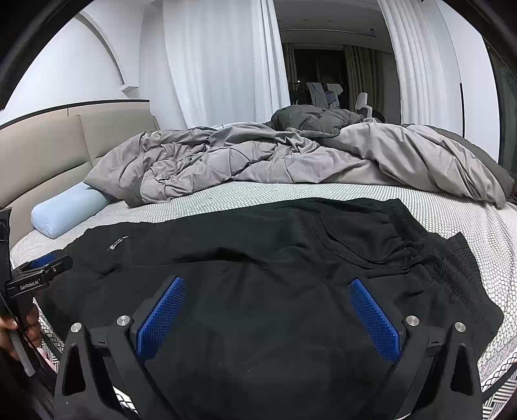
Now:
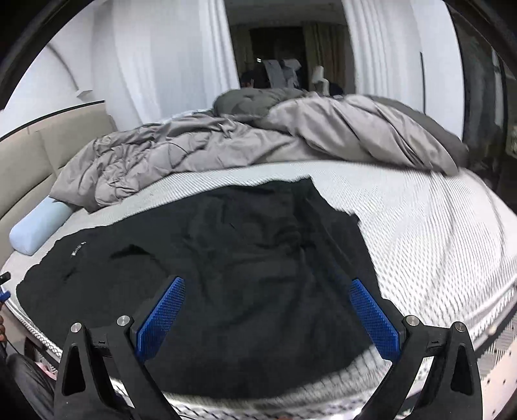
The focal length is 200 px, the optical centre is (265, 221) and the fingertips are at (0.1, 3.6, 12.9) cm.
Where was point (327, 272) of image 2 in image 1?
[455, 289]
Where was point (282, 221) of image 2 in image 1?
[389, 238]
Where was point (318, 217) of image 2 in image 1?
[423, 237]
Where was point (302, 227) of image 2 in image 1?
[412, 245]
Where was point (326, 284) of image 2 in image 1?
[455, 299]
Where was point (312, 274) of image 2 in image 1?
[438, 289]
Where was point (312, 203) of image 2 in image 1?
[411, 224]
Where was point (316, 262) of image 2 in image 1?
[438, 277]
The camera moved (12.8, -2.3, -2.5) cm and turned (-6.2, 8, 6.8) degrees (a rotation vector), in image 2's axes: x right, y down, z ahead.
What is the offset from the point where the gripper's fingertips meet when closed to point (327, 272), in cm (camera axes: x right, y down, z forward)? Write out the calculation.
Match in image 1: (455, 289)
Lens distortion: too large to triangulate
Depth by eye ≈ 20.2 cm
Right of the camera ≈ 6.6 cm
Down from the camera ≈ 5.5 cm
From the fingertips = (right, down, depth) − fingertips = (6.6, 5.5, 20.2) − (0.1, 3.6, 12.9) = (6.5, 1.9, 7.3) cm
If I closed now, would that point be between the fingertips? no
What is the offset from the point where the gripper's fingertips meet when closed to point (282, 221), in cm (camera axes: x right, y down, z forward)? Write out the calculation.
Match in image 1: (389, 238)
Lens distortion: too large to triangulate
Depth by eye ≈ 31.6 cm
Right of the camera = (x − centre x) × depth ÷ focal length = (282 − 265) × 31.6 ÷ 200 = 2.7 cm
Down from the camera = (y − centre y) × depth ÷ focal length = (221 − 221) × 31.6 ÷ 200 = 0.0 cm
From the fingertips = (right, down, depth) − fingertips = (2.7, 0.0, 31.6) − (0.1, 3.6, 12.9) = (2.6, -3.6, 18.7) cm
If I closed now, would that point be between the fingertips? no
